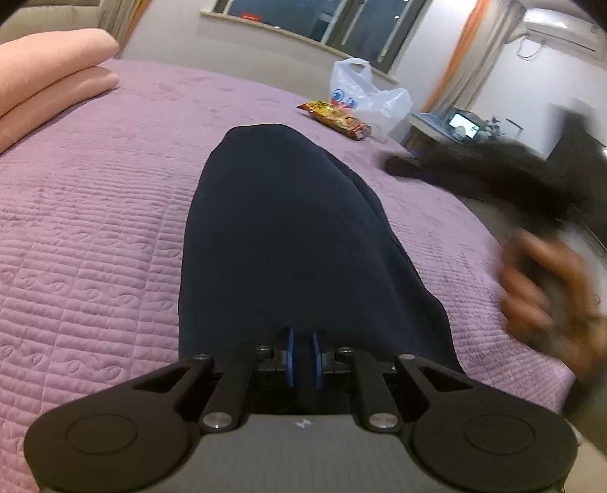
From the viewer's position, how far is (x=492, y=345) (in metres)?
0.308

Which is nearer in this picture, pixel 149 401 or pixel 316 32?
pixel 149 401

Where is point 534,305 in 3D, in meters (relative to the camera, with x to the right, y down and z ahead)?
(0.173, 0.027, 0.154)

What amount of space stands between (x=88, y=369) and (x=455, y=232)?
0.681m

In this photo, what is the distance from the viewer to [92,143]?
11.86 inches

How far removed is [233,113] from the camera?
2.012 feet

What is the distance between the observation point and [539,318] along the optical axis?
0.148 m

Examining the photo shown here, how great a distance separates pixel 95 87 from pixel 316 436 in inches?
32.50

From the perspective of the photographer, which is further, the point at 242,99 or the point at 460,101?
the point at 460,101

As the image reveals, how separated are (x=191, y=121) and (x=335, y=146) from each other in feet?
1.238

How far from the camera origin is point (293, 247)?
0.164 m

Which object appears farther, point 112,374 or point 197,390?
point 112,374

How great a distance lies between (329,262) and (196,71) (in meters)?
1.397

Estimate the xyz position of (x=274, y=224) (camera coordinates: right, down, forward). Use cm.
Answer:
(-1.6, -2.7, 17.0)

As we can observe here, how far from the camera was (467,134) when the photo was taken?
1.767m

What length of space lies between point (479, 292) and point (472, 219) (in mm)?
509

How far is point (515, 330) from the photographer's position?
0.543ft

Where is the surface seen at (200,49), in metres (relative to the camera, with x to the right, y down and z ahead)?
(-0.702, -1.536, 1.448)

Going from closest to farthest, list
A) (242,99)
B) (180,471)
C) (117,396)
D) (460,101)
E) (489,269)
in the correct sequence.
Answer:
(180,471)
(117,396)
(489,269)
(242,99)
(460,101)

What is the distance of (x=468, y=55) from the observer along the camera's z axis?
153.8cm

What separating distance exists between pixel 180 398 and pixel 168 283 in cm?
15.2

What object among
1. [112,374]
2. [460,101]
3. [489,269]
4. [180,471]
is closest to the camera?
[180,471]

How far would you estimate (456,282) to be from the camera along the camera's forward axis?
1.291 ft
